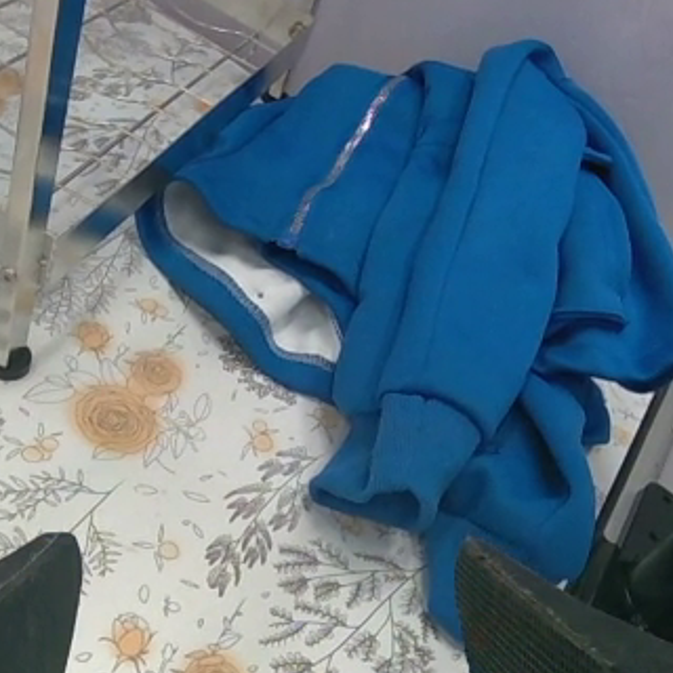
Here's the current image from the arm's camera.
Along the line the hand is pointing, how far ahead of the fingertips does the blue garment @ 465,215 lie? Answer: Looks like 332 millimeters.
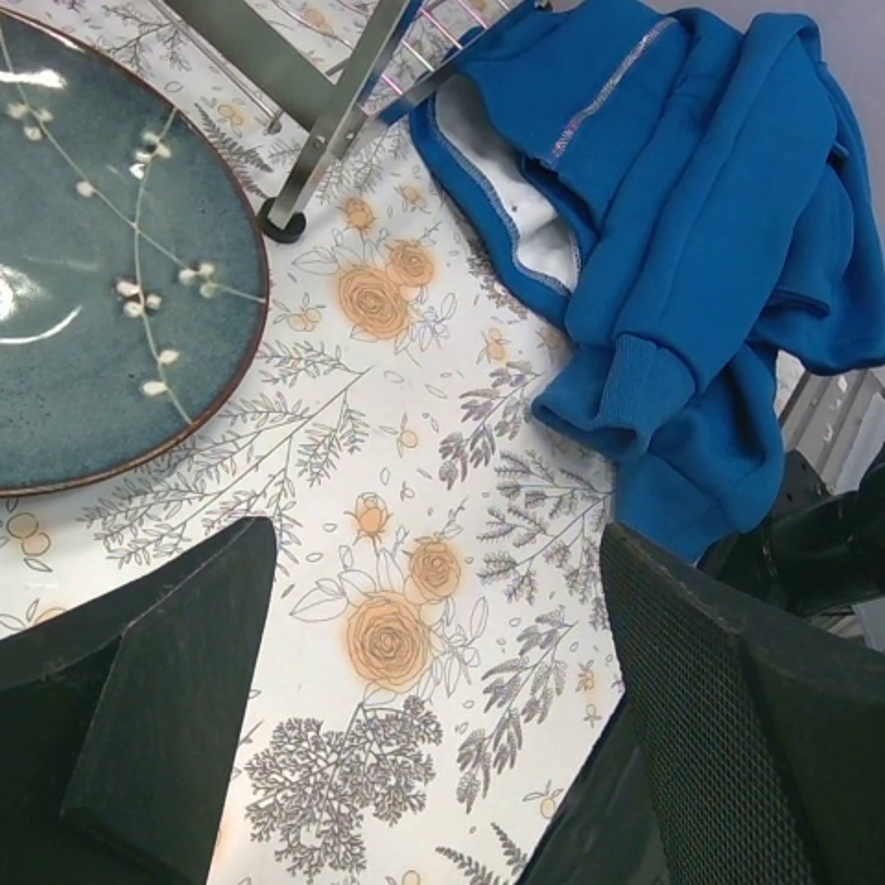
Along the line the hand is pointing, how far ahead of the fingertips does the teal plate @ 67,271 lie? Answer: Looks like 152 millimeters.
